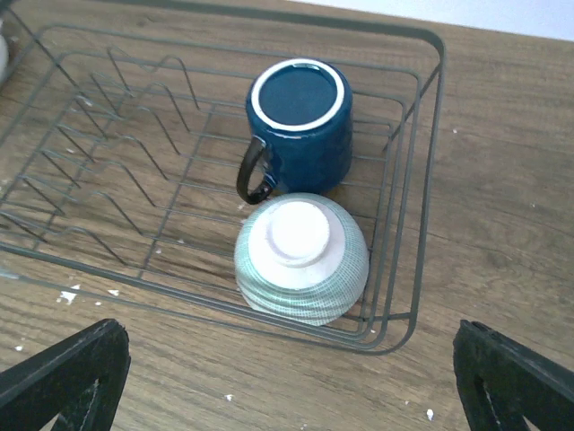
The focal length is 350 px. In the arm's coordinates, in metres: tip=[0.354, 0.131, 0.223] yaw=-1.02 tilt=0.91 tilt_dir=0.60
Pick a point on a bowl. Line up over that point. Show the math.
Bowl: pixel (301, 253)
Where the gripper would land: (305, 375)
Error right in the image ≈ 0.001 m
Error up in the image ≈ 0.074 m
Image right, in the arm's axes = (cos(yaw), sin(yaw)) = (cos(-1.02), sin(-1.02)) = (0.523, -0.852)
Image up, in the arm's axes = (-sin(yaw), cos(yaw)) = (0.852, 0.523)
Move = error right × image right + error up × image up = 0.001 × (0.523, -0.852) + 0.074 × (0.852, 0.523) = (0.064, 0.038) m
Target = tip + move = (0.354, 0.131) + (0.064, 0.038) = (0.418, 0.169) m
Distance to move = √(0.064² + 0.038²) = 0.074 m
Lined up already (within 0.02 m)? 0.074 ≥ 0.02, so no
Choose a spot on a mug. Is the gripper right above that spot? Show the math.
Mug: pixel (300, 101)
Where the gripper would land: (305, 375)
Error right in the image ≈ 0.001 m
Error up in the image ≈ 0.185 m
Image right, in the arm's axes = (cos(yaw), sin(yaw)) = (cos(-1.02), sin(-1.02)) = (0.523, -0.852)
Image up, in the arm's axes = (-sin(yaw), cos(yaw)) = (0.852, 0.523)
Move = error right × image right + error up × image up = 0.001 × (0.523, -0.852) + 0.185 × (0.852, 0.523) = (0.158, 0.096) m
Target = tip + move = (0.354, 0.131) + (0.158, 0.096) = (0.512, 0.227) m
Distance to move = √(0.158² + 0.096²) = 0.185 m
Lined up (within 0.02 m)? 0.185 ≥ 0.02, so no
